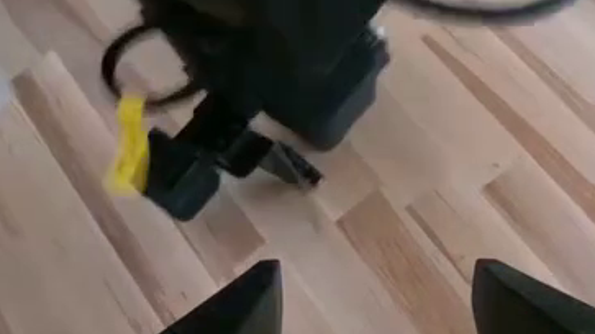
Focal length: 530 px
nearer the camera, the point at (179, 205) or the point at (187, 103) = the point at (179, 205)
the point at (346, 67) z-depth = 25.0 centimeters
the point at (561, 128) z-depth = 35.7 centimeters
depth of the point at (45, 282) = 38.3 centimeters
point-to-point distance the point at (187, 103)–the point at (179, 205) = 13.6 centimeters
